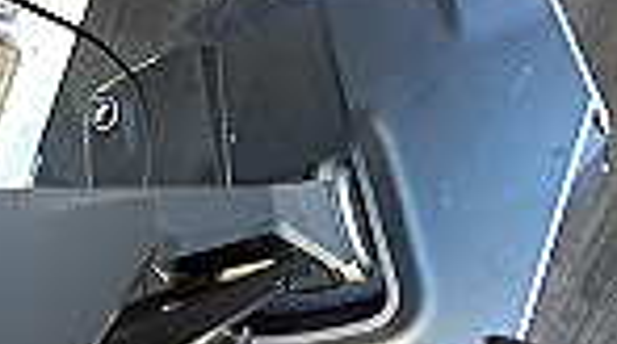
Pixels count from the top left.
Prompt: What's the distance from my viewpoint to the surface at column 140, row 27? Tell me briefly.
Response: The distance from the camera to the surface at column 140, row 27 is 84.7 centimetres.

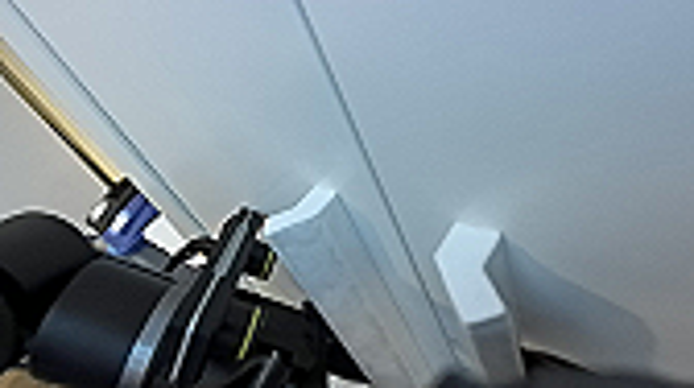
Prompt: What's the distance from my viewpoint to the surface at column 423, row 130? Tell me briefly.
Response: The distance from the camera to the surface at column 423, row 130 is 9.8 centimetres.

